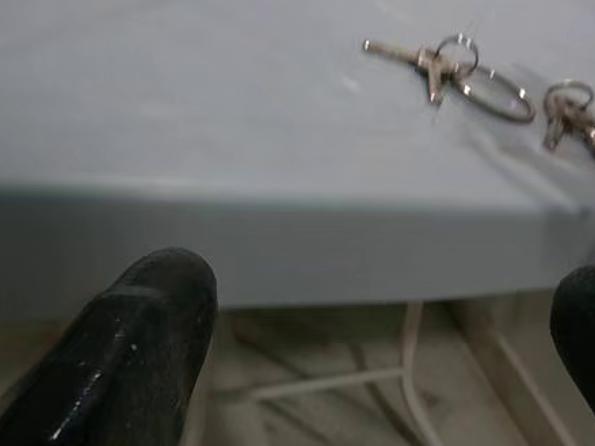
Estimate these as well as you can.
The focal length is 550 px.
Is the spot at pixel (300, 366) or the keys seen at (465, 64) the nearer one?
the keys seen at (465, 64)
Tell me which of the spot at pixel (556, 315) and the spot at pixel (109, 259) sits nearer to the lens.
the spot at pixel (556, 315)
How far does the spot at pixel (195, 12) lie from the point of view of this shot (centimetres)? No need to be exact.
roughly 22 centimeters
